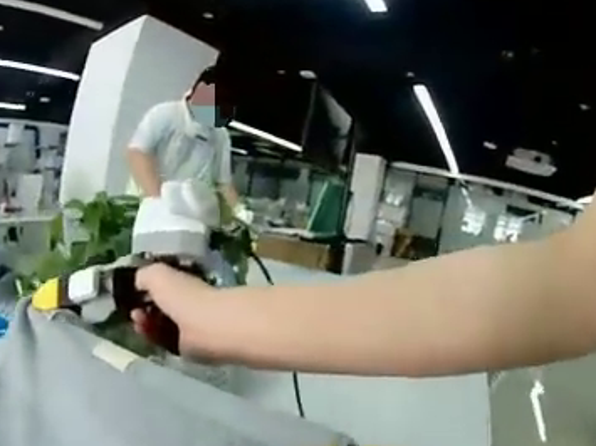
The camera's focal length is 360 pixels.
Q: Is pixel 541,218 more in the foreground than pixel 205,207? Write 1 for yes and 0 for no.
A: 0
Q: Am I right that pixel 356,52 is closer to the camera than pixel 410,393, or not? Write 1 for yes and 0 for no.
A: 0
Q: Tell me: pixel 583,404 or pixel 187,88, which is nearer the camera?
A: Pixel 583,404
